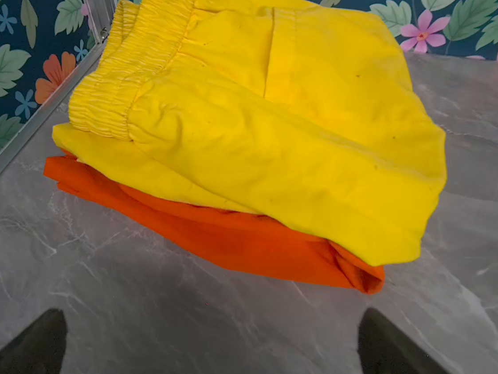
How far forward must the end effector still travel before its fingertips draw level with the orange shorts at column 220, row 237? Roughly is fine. ~10 cm
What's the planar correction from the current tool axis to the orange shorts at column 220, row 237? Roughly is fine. right: 1 cm; down: 5 cm
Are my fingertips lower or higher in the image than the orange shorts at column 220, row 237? lower
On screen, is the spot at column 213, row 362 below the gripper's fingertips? yes
